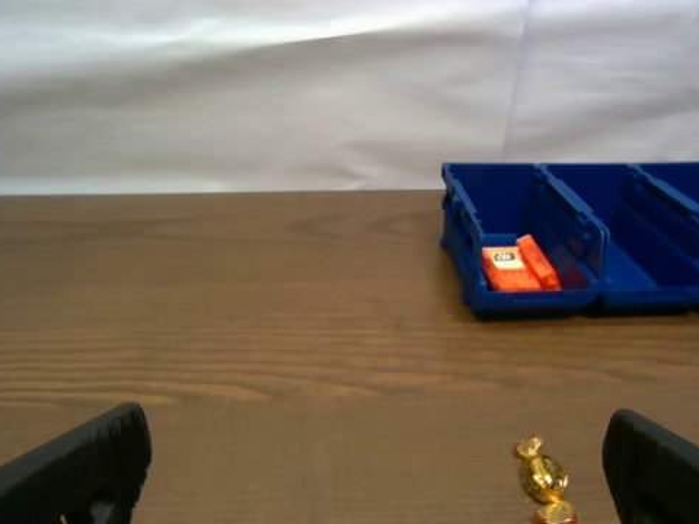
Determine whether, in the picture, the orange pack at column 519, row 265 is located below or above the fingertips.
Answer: The orange pack at column 519, row 265 appears above the fingertips in the picture.
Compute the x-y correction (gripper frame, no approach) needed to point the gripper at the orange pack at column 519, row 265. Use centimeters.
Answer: It's 11.0 cm right and 10.7 cm down in the gripper's frame.
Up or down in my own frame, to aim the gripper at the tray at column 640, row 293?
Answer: In the gripper's frame, pointing straight at the tray at column 640, row 293 requires the gripper to move down.
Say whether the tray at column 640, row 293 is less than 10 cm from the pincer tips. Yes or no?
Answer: No
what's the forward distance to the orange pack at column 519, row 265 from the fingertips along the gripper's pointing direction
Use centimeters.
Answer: Around 29.4 cm to go.
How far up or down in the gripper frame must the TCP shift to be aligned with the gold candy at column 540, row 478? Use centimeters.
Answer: Go 14.7 cm down.
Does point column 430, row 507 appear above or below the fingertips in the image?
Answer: In the image, point column 430, row 507 is below the fingertips.
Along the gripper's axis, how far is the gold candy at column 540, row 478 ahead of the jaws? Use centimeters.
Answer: 11.3 cm ahead.
